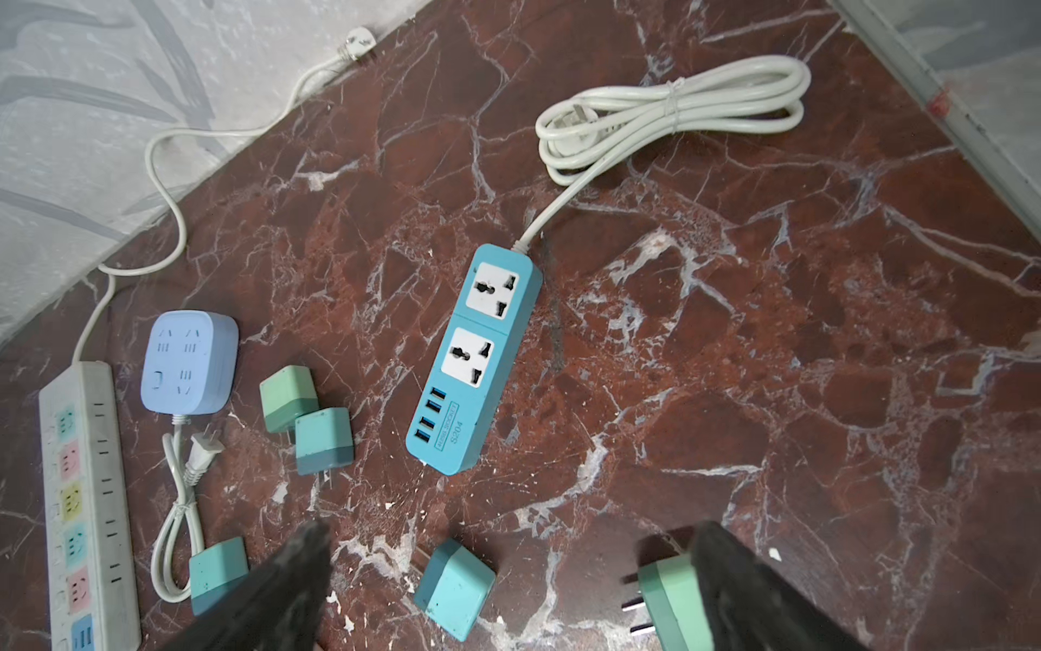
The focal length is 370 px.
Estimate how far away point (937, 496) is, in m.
0.203
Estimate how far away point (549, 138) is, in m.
0.278
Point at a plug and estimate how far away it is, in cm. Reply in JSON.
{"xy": [193, 340], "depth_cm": 36.8}
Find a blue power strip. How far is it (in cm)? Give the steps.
Pixel: (464, 387)
Endpoints: (434, 468), (514, 252)
Size in the image = √((514 - 434)² + (468 - 252)²) = 230 px
Actual size ≈ 15.8 cm
Depth = focal length · actual size / size in the image = 370 · 15.8 / 230 = 25.4 cm
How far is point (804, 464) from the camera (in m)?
0.224
